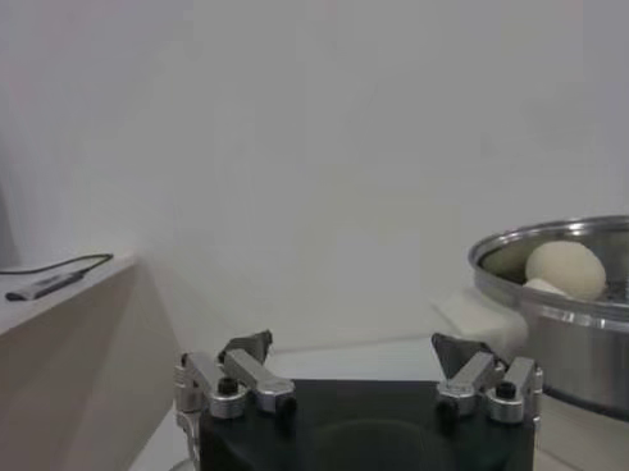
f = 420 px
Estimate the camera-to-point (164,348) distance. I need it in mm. Point (164,348) sits about 750 mm away.
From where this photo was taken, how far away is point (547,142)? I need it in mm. Somewhere near 635 mm.
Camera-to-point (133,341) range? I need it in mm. About 752 mm from the camera.
